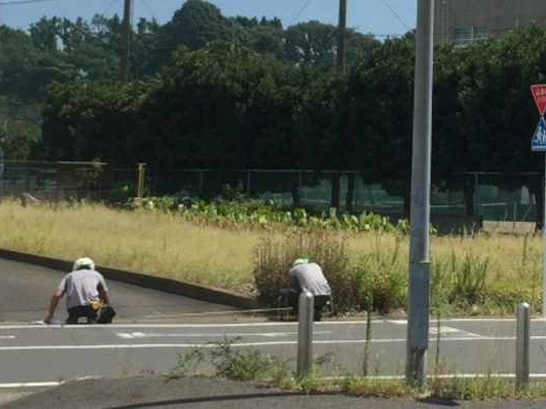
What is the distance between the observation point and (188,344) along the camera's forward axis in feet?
38.8

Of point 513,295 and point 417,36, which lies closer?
point 417,36

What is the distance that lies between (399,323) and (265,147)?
26.1 m

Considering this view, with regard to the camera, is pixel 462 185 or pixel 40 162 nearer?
pixel 462 185

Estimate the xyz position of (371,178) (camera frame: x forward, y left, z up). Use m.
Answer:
(35.63, -3.70, 0.98)

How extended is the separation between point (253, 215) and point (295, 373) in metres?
22.3

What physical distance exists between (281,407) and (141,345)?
461cm

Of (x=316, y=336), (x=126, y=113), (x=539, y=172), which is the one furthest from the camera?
(x=126, y=113)

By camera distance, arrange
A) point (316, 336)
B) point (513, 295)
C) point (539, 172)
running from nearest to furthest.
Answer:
point (316, 336) → point (513, 295) → point (539, 172)

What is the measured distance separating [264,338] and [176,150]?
1232 inches

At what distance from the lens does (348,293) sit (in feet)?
50.8

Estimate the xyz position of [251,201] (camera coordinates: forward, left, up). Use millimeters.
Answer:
(35632, 808, 96)

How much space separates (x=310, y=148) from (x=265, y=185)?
2662 mm

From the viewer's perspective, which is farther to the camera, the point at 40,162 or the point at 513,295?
the point at 40,162

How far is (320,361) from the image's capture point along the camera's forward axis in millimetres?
8669

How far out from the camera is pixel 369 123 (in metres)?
36.0

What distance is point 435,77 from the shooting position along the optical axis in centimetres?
3446

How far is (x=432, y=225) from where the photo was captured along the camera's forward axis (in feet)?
108

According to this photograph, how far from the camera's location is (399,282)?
50.9 ft

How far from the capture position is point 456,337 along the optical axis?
42.0ft

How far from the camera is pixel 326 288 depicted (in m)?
14.5

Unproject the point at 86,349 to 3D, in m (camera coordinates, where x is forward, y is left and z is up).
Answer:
(11.32, 2.21, -1.73)

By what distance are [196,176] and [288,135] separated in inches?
188
